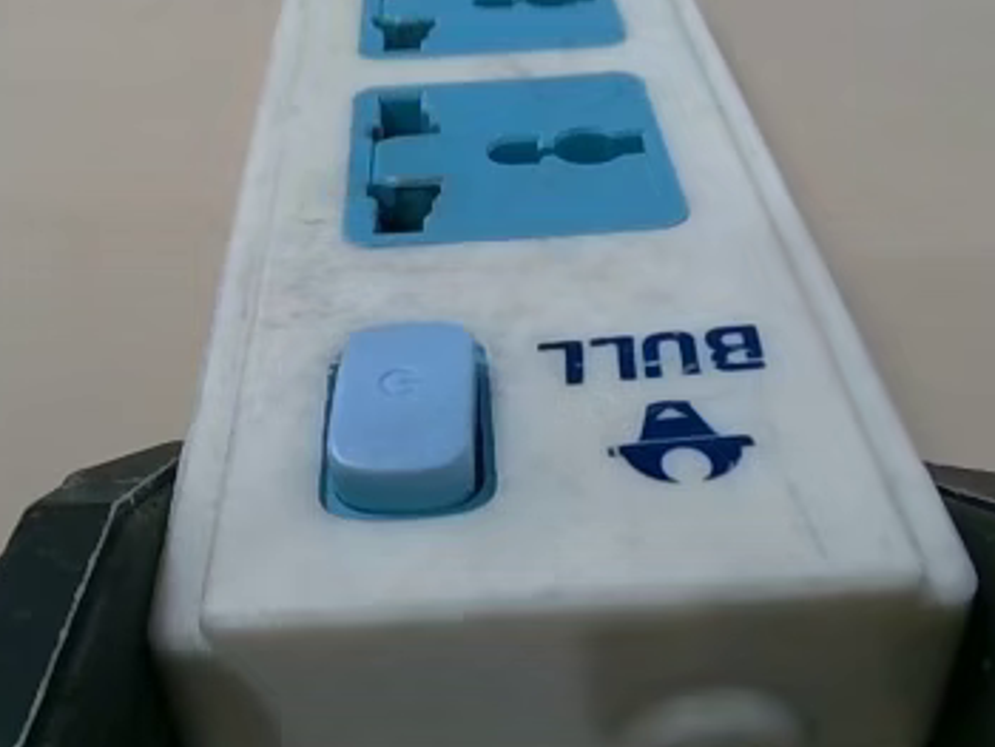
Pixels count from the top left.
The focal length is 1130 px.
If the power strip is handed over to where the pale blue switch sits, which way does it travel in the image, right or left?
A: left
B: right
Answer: A
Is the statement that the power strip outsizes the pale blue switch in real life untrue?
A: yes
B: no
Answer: B
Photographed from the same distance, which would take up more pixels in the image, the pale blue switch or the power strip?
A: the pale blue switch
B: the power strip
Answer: B
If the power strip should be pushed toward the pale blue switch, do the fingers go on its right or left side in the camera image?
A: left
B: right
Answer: B
